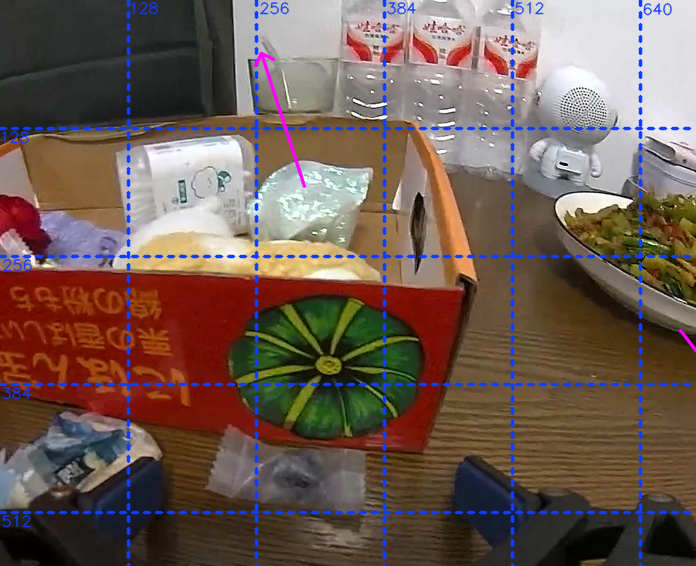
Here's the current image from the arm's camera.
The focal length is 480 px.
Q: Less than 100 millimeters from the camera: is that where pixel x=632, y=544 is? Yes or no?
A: yes
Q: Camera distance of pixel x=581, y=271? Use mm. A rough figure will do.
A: 303 millimeters
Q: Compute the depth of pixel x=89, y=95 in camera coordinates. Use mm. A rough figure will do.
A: 388 millimeters
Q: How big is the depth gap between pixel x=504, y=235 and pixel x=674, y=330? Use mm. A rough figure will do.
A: 104 millimeters
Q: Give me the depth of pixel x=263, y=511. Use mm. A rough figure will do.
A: 141 millimeters
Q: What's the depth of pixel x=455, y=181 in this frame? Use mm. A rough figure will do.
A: 446 millimeters
